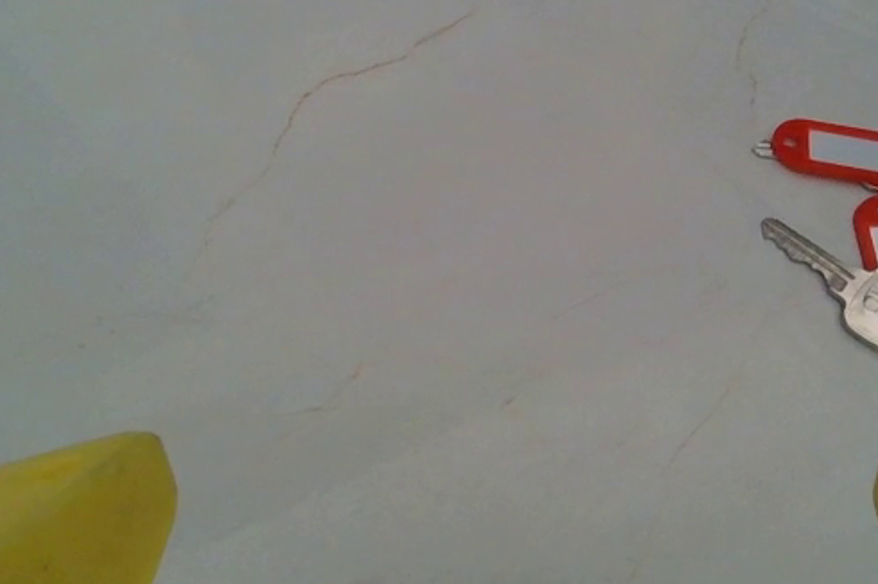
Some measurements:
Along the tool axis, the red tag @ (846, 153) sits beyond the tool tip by 144 millimetres.
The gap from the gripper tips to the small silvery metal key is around 149 millimetres.
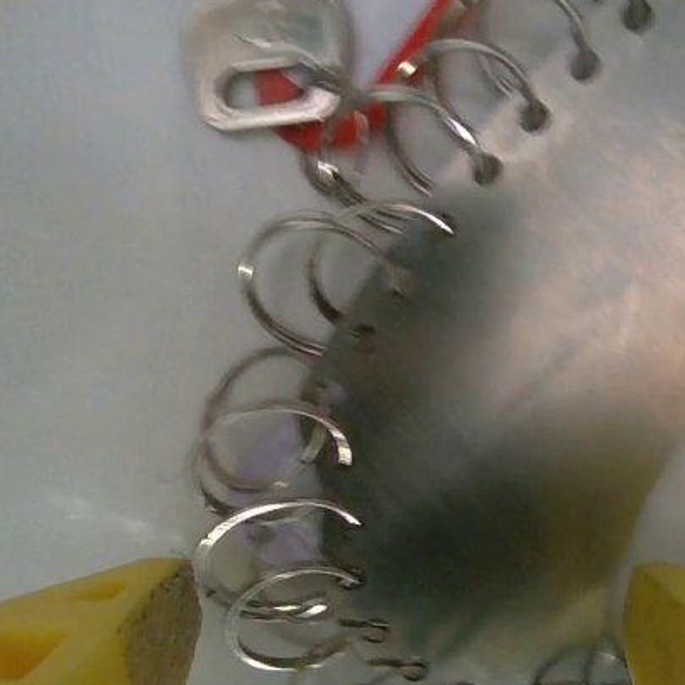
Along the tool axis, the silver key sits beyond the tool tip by 45 millimetres.
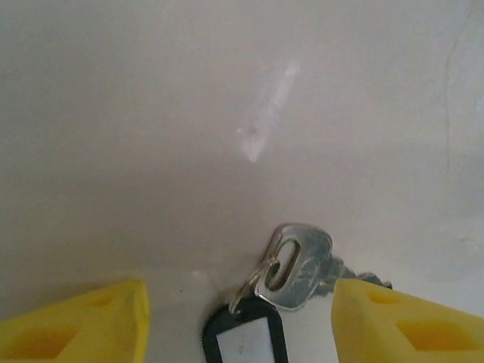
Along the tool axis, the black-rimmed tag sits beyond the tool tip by 7 millimetres.
